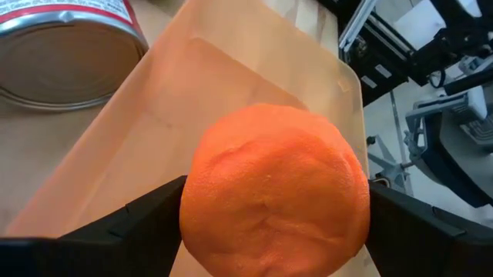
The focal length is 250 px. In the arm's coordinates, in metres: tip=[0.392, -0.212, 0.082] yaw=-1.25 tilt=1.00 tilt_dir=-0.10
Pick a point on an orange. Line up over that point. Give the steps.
Orange: pixel (273, 193)
Going straight down, the gripper lands at: (271, 184)
Offset right in the image ≈ -0.018 m
Offset up in the image ≈ -0.014 m
Image right, in the arm's axes = (cos(yaw), sin(yaw)) = (cos(-1.25), sin(-1.25)) = (0.315, -0.949)
Image up, in the arm's axes = (-sin(yaw), cos(yaw)) = (0.949, 0.315)
Move = offset right × image right + offset up × image up = -0.018 × (0.315, -0.949) + (-0.014) × (0.949, 0.315) = (-0.019, 0.013) m
New position = tip + move = (0.392, -0.212) + (-0.019, 0.013) = (0.373, -0.199) m
Distance to move = √((-0.019)² + 0.013²) = 0.023 m
Already lined up (within 0.02 m)? 0.023 ≥ 0.02, so no
